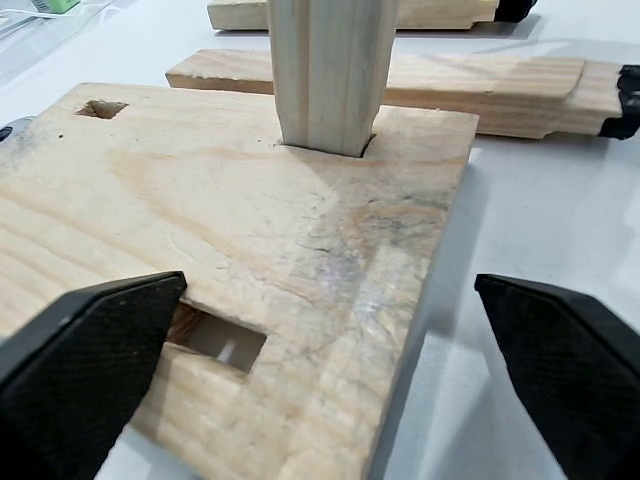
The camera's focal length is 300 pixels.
How distant is the point at x=569, y=173 from the board at x=251, y=251?
[A] 5.9 inches
[B] 10.1 inches
Answer:
A
Is the camera more than 4 inches away from the point at x=112, y=92?
[A] Yes
[B] No
Answer:
A
Find the depth of the board at x=251, y=251.
[A] 6.1 inches
[B] 3.8 inches
Answer:
B
Which is at a greater distance from the camera, the point at x=569, y=173 or the point at x=369, y=379?
[A] the point at x=369, y=379
[B] the point at x=569, y=173
Answer:
B
